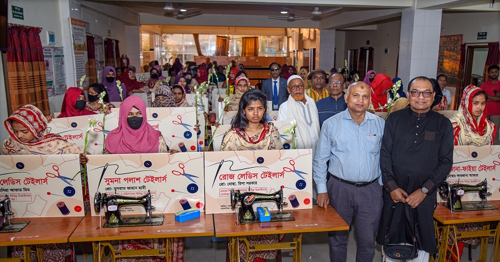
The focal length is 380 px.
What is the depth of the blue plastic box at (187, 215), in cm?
266.2
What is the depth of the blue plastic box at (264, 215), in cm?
266.8
